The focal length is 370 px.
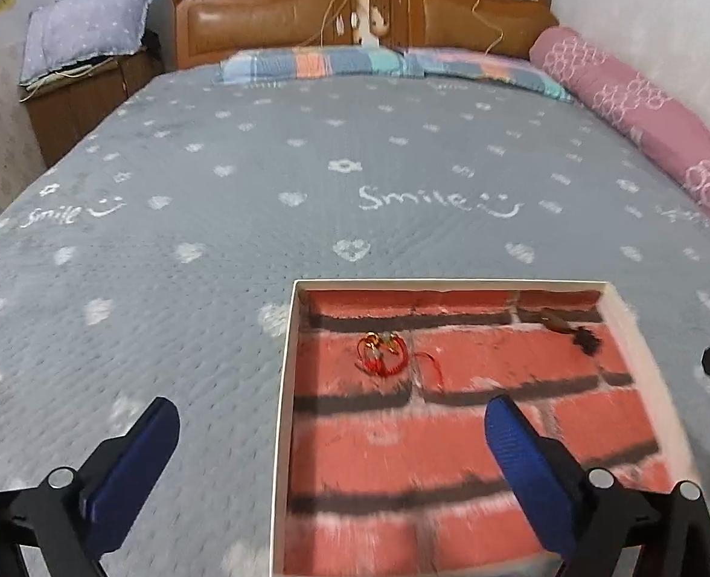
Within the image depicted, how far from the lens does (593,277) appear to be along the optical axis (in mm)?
399

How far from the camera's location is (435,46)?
134.6cm

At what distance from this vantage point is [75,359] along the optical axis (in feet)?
0.927

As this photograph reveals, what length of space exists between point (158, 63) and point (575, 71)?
1.774 m

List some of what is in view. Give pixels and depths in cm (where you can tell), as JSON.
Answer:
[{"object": "shallow white-rimmed box", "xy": [283, 393], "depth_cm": 24.3}, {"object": "pink rolled quilt", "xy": [692, 153]}, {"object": "wooden headboard", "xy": [361, 2], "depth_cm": 124.7}, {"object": "nightstand", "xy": [83, 92], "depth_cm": 109.9}]

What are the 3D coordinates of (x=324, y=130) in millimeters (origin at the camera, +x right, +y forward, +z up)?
(-57, 698, 316)

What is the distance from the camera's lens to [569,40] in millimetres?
1107

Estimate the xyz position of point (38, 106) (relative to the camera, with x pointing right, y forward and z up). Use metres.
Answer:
(-1.414, 1.080, 0.852)

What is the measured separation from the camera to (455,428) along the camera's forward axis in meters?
0.261

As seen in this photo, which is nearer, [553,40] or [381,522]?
[381,522]

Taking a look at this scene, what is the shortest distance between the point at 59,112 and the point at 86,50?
1.059ft

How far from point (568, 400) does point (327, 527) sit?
0.222 metres

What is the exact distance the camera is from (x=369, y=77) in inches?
42.18

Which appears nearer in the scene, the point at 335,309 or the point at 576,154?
the point at 335,309

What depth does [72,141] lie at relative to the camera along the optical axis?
123.8 centimetres

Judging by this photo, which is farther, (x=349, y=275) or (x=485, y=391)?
(x=349, y=275)

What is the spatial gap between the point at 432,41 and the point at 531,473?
1704 millimetres

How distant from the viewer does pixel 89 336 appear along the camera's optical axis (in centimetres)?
30.5
